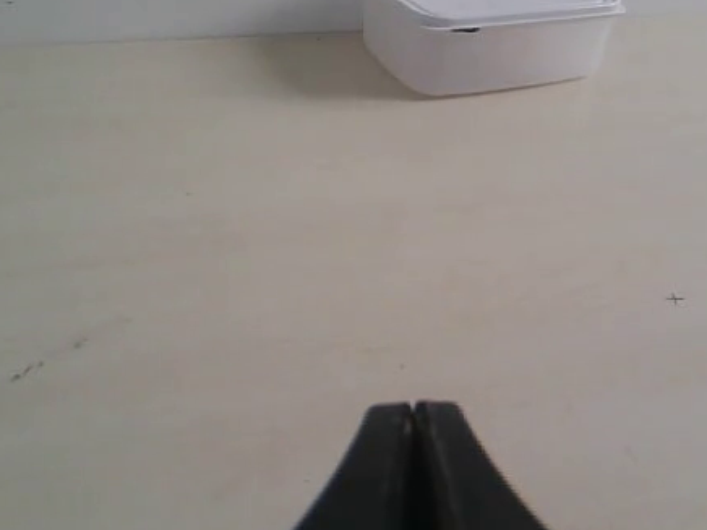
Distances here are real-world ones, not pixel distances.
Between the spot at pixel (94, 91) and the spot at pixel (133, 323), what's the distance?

25.0 cm.

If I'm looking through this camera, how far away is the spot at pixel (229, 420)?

33.5 cm.

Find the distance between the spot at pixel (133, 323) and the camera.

37.8 cm.

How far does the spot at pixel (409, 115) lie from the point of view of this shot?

56.4 cm.

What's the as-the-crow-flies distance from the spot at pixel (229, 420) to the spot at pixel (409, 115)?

29.9 cm.

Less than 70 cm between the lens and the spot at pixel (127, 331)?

Yes.

